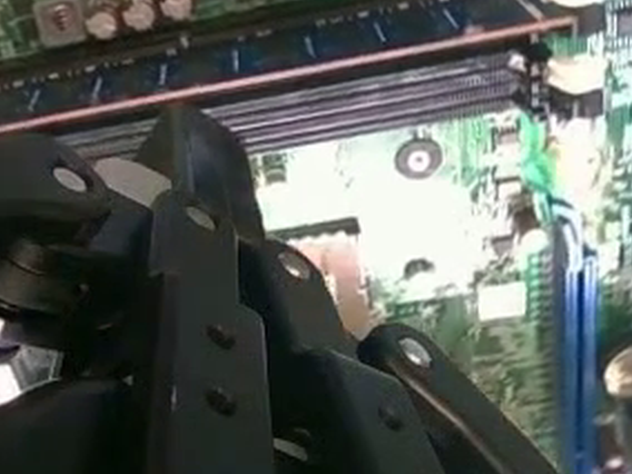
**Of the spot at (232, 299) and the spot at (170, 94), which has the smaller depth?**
The spot at (232, 299) is in front.

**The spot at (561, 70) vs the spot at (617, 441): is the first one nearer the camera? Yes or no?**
Yes.

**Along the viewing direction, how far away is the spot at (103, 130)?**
Estimated at 21.1 cm.

